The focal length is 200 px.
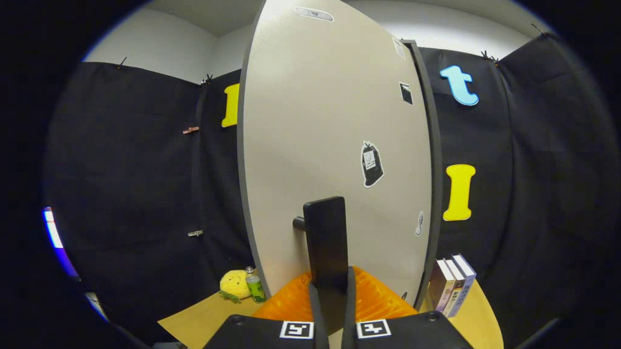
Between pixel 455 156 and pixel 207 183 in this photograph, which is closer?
pixel 455 156

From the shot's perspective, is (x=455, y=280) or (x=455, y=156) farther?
(x=455, y=156)

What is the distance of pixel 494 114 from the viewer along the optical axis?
668 millimetres

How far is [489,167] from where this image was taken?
0.691 m

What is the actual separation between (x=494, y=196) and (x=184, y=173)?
5.419ft

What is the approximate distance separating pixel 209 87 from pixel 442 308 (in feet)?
5.807

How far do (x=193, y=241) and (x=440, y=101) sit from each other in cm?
154.7

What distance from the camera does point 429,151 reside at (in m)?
0.365

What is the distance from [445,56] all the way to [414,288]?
50.44 inches

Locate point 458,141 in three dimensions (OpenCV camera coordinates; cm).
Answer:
(68.8, -19.3, 75.0)

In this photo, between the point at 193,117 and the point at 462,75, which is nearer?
the point at 462,75

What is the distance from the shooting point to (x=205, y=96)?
108.4 centimetres

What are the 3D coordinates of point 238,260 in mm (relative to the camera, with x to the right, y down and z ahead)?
(-437, 559, 1011)

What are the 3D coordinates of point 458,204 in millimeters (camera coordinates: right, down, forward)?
(694, 156, 748)

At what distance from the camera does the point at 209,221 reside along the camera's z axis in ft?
3.346

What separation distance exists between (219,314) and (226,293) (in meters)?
0.122

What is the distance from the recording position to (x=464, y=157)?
2.433 ft

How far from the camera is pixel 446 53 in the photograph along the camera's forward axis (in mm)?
746

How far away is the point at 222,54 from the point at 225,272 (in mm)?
1672

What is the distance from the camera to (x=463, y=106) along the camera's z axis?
2.406 feet

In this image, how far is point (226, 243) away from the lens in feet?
3.340
